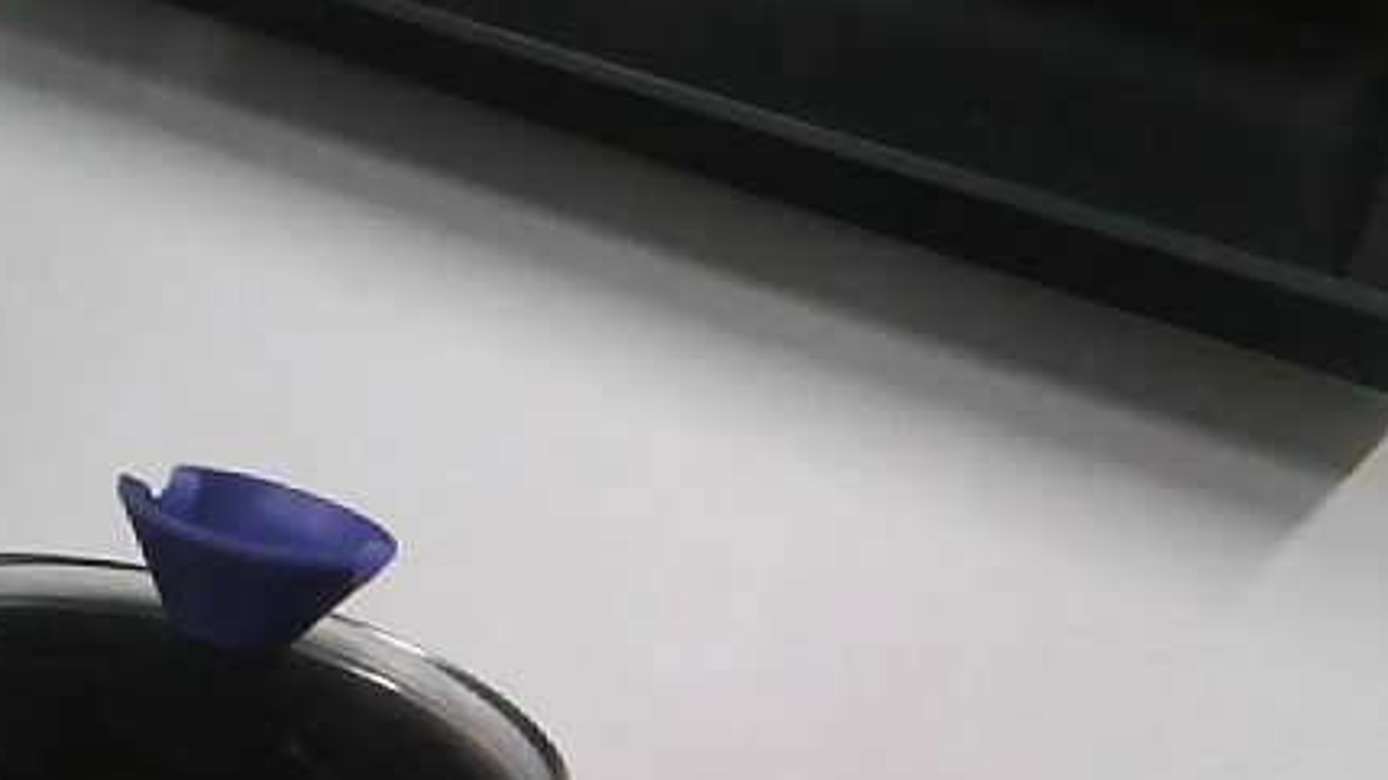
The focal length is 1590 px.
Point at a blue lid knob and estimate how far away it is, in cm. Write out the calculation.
Pixel: (253, 548)
Opposite edges: (134, 531), (355, 594)
Apparent size = sqrt((355 - 134)^2 + (594 - 531)^2) = 230 px
Actual size ≈ 4.9 cm
Distance from the camera = focal length * actual size / apparent size = 1590 * 4.9 / 230 = 33.9 cm
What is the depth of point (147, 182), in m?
0.643
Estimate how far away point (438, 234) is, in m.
0.604
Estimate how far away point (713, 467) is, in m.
0.577
